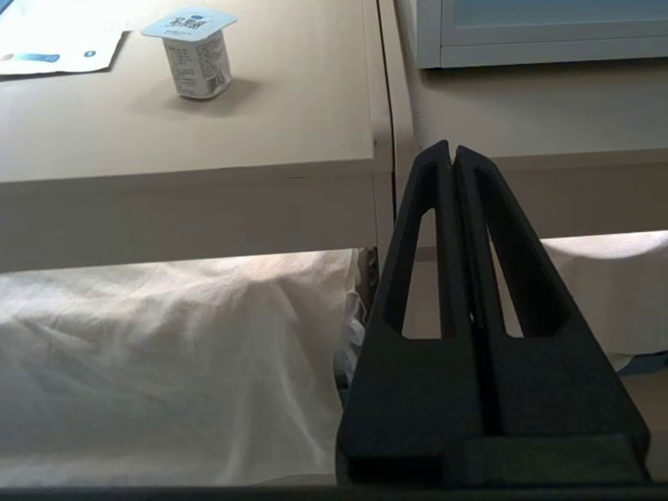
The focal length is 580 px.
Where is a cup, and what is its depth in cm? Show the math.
Location: (193, 53)
Opposite edges: (179, 9), (226, 88)
Size in the image = √((226 - 179)² + (88 - 9)²) = 92 px
Actual size ≈ 7.9 cm
Depth = focal length · actual size / size in the image = 580 · 7.9 / 92 = 49.8 cm
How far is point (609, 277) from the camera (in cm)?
72.9
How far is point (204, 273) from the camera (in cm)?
75.1
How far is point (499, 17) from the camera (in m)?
0.522
